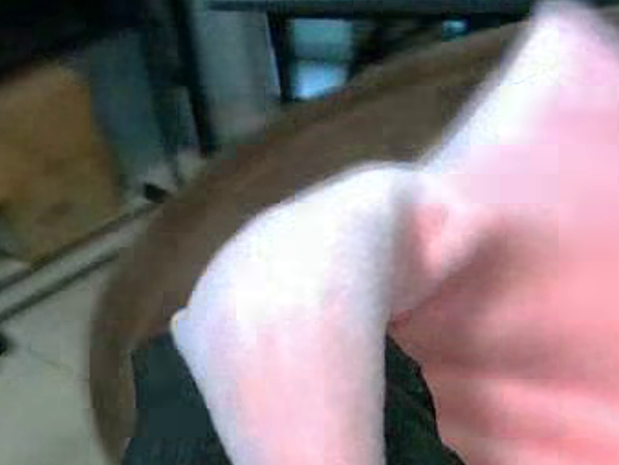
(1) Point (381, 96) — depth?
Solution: approximately 689 mm
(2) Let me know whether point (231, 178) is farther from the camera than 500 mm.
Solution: yes
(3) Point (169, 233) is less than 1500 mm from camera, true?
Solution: yes
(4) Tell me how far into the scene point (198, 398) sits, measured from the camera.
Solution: approximately 67 mm
